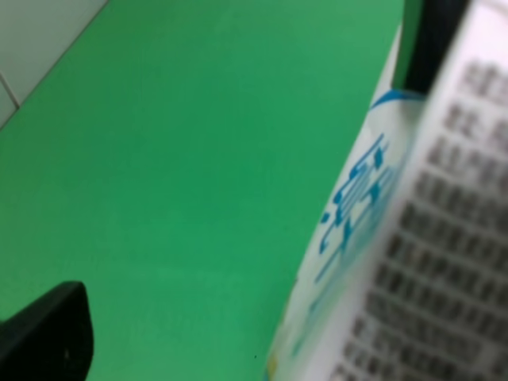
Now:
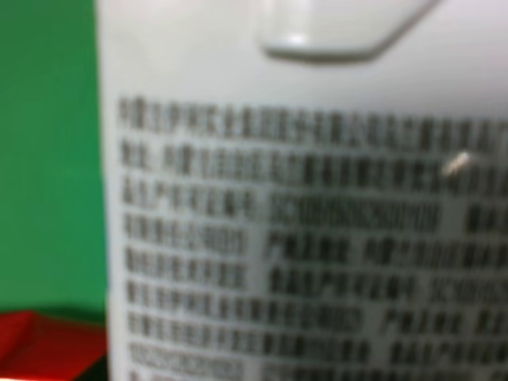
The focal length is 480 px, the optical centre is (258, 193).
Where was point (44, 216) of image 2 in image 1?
[127, 315]
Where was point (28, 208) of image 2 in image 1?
[112, 308]
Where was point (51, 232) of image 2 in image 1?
[133, 330]
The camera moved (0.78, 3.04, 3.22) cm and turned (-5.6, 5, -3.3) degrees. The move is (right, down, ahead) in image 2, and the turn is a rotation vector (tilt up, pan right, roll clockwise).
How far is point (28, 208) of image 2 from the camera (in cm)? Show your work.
Same point in image 1: (112, 308)
Lens distortion: small
Corrected for the turn = (112, 308) rotated by (5.6, -5, 3.3) degrees = (63, 252)
Parallax in y = 252 - 208 = 44 px
Pixels from centre = 252 - 193 = 59 px
Depth = (focal length · move down - pixels from centre · move ahead) / parallax = (480 · 3.04 - 59 · 3.22) / 44 = (1459.2 - 189.98) / 44 = 1269.22 / 44 = 28.8 cm
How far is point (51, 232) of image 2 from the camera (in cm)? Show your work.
Same point in image 1: (133, 330)
Lens distortion: small
Corrected for the turn = (133, 330) rotated by (5.6, -5, 3.3) degrees = (84, 275)
Parallax in y = 275 - 232 = 43 px
Pixels from centre = 275 - 193 = 82 px
Depth = (focal length · move down - pixels from centre · move ahead) / parallax = (480 · 3.04 - 82 · 3.22) / 43 = (1459.2 - 264.04) / 43 = 1195.16 / 43 = 27.8 cm
